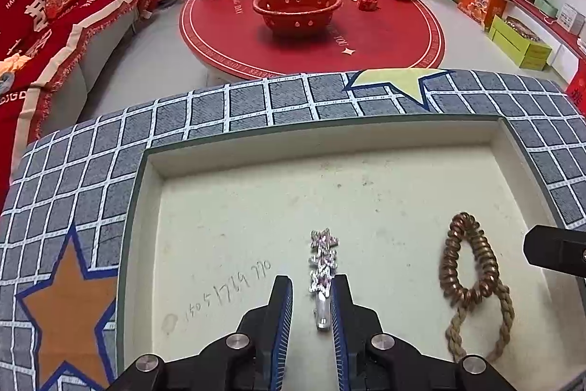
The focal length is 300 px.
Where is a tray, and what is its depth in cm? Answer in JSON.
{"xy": [222, 216], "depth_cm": 19.6}
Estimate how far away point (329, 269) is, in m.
0.175
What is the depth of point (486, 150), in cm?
22.7
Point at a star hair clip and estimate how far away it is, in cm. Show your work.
Pixel: (323, 258)
Edge pixels: (318, 328), (325, 229)
Size in pixels = sqrt((325 - 318)^2 + (328 - 229)^2) = 99 px
Physical size ≈ 6.0 cm
Depth = focal length * physical size / size in pixels = 300 * 6.0 / 99 = 18.2 cm
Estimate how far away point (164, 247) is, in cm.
18.7
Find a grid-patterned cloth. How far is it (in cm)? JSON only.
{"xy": [77, 175], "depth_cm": 22.6}
